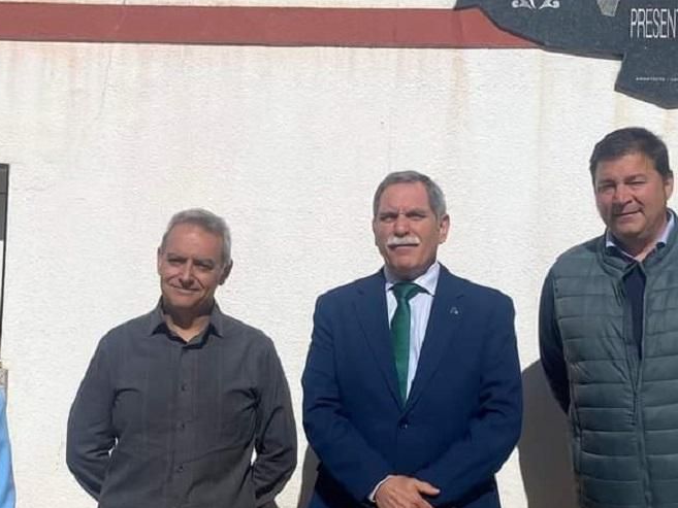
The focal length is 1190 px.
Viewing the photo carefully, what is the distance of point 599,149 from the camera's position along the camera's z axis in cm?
340

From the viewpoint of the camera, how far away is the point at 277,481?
3424 mm

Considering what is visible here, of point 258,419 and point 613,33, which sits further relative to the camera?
point 613,33

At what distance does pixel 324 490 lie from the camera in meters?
3.35

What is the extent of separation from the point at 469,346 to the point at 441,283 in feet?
0.66

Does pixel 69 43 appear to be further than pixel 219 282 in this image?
Yes

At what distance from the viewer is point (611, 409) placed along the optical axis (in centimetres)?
326

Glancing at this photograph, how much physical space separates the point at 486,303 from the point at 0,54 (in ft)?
6.41

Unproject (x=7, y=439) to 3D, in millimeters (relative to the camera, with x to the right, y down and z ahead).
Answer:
(-855, 480, 3019)

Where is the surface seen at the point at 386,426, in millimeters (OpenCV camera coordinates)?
(129, 472, 3258)

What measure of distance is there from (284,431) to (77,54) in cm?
157

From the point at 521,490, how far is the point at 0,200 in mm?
2086

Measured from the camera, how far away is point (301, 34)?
4.05 meters

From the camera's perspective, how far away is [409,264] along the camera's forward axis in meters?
3.33

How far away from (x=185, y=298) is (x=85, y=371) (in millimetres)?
856

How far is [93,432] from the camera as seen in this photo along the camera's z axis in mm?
3329

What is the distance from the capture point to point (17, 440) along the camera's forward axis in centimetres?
405

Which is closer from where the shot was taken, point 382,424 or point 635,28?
point 382,424

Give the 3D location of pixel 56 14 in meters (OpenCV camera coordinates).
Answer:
(-0.99, -0.84, 4.10)

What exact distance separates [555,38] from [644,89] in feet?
1.10

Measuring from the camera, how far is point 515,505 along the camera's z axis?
396cm
